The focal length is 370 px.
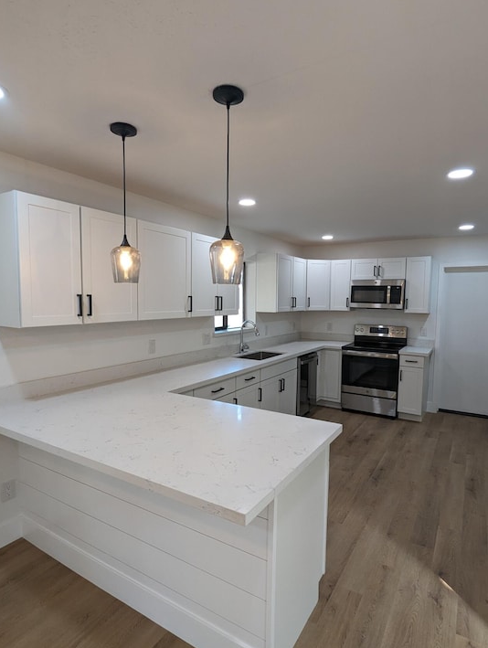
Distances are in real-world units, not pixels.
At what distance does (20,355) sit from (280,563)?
6.55 ft

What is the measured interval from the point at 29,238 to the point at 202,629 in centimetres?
220

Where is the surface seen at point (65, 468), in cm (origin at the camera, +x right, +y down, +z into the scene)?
(-103, 84, 218)

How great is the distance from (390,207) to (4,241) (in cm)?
307

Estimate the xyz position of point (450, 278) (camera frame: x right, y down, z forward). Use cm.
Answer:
(286, -63, 505)

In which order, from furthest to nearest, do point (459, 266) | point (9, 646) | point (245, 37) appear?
point (459, 266)
point (9, 646)
point (245, 37)

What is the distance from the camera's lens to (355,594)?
6.56 ft

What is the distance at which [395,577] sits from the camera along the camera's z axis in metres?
2.12

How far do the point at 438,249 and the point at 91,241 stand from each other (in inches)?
177

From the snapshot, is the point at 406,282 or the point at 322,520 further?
the point at 406,282

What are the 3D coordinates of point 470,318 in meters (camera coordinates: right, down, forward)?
(3.09, -0.07, 4.95)

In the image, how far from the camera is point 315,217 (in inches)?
155

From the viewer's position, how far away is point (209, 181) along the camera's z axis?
2801mm

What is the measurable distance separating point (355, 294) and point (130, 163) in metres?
3.81

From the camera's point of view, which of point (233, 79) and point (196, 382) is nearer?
point (233, 79)

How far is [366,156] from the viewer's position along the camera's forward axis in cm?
225

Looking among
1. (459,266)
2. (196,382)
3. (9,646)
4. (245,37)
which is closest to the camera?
(245,37)

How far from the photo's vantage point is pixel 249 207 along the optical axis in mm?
3501

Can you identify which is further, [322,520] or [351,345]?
[351,345]

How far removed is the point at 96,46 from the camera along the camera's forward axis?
1.30 m

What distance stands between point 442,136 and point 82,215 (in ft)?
7.09

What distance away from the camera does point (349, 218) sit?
12.9 feet

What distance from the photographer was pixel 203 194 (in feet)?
10.3
